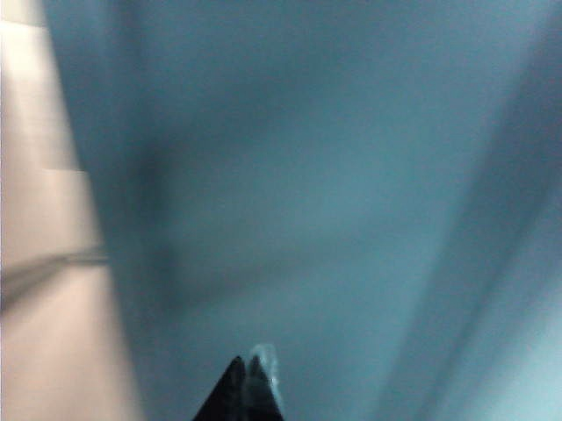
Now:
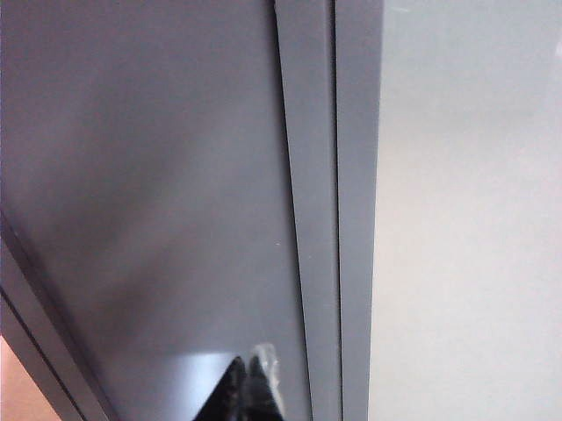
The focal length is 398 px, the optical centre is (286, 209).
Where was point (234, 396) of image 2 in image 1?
on the gripper
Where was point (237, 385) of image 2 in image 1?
on the gripper
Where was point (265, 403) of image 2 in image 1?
on the gripper
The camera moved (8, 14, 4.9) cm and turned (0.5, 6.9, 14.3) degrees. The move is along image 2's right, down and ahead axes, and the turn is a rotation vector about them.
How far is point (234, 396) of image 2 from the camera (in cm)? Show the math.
Match in image 1: it moves with the camera, so can't triangulate
Depth ≈ 8.4 cm
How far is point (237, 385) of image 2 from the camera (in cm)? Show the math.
Match in image 1: it moves with the camera, so can't triangulate
Depth ≈ 8.7 cm
